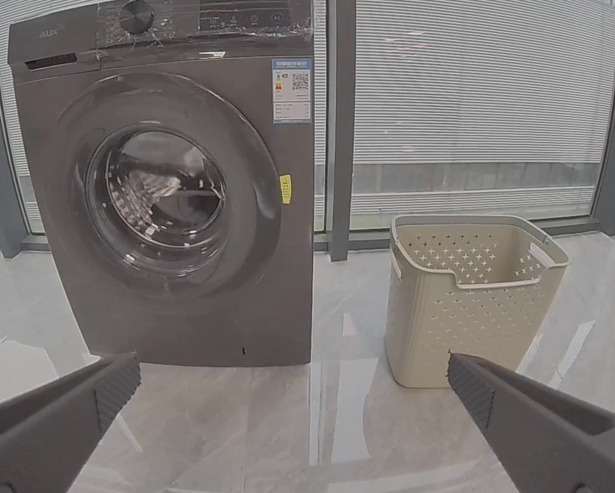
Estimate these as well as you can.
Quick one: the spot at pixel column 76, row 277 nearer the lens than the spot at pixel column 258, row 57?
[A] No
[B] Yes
A
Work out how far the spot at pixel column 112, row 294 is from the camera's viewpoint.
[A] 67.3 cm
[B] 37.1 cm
A
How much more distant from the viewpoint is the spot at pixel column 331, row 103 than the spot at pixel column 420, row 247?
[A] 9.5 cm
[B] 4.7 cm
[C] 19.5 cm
C
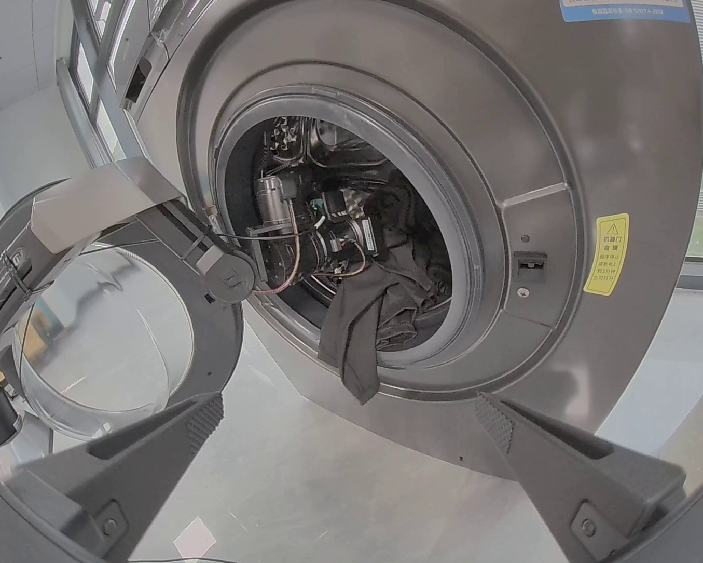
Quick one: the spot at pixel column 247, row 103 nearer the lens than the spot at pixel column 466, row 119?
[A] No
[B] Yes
A
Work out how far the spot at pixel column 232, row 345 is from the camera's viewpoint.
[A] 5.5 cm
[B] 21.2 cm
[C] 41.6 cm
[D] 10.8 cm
C
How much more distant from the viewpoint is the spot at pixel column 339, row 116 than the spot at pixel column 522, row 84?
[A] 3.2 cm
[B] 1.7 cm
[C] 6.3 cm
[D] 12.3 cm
C
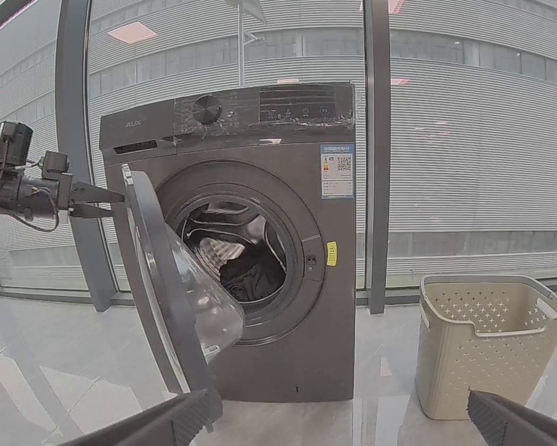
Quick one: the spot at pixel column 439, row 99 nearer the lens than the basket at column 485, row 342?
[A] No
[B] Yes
A
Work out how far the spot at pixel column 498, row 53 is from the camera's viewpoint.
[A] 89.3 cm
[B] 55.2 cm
A
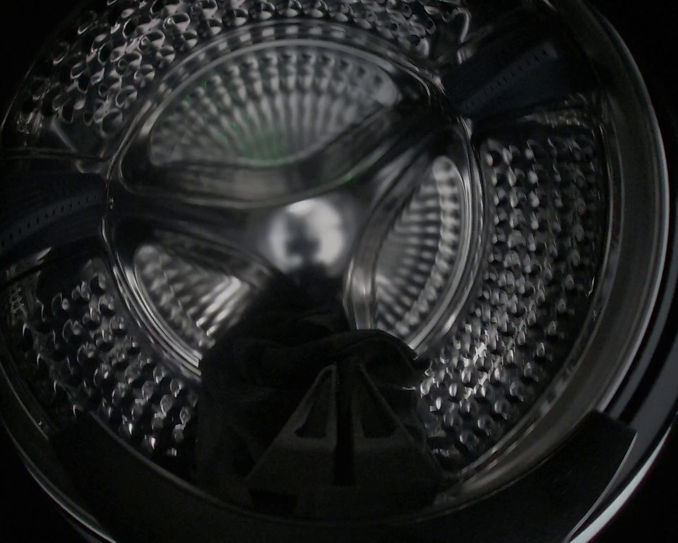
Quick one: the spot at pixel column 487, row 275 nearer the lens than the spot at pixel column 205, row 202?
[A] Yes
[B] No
B
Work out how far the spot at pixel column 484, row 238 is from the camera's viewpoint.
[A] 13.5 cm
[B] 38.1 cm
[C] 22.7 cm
C
